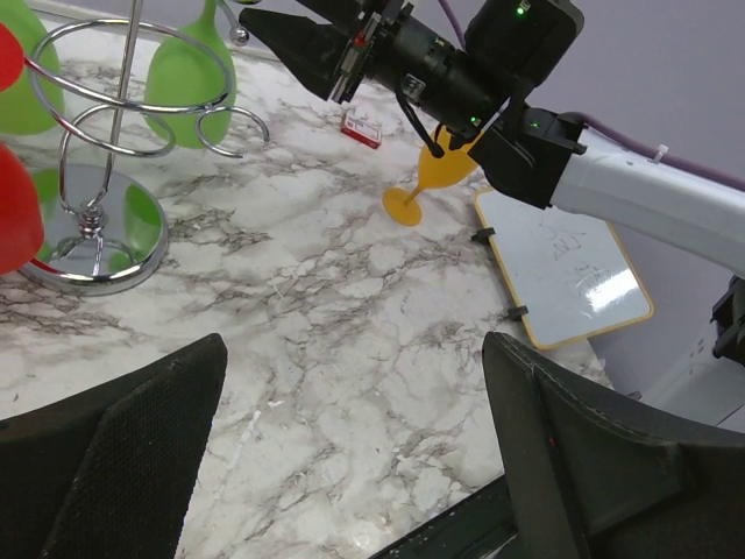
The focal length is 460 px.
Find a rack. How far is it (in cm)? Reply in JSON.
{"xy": [105, 224], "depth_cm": 44.8}
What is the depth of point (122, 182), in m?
0.481
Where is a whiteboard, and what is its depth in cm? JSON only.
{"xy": [567, 270], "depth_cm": 75.5}
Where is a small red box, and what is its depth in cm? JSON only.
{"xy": [366, 133], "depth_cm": 76.2}
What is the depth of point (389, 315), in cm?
61.6
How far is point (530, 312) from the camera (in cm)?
73.0
